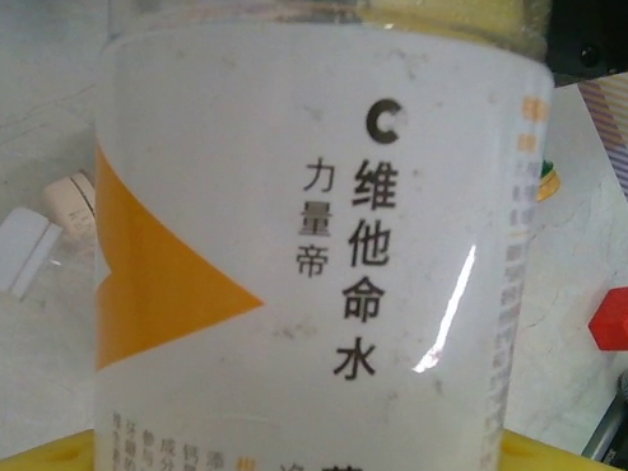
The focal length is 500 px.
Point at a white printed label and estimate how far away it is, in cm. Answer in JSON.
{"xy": [317, 189], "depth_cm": 5.0}
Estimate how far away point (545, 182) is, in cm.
36.8
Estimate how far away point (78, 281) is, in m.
0.23
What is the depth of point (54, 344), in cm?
21.9
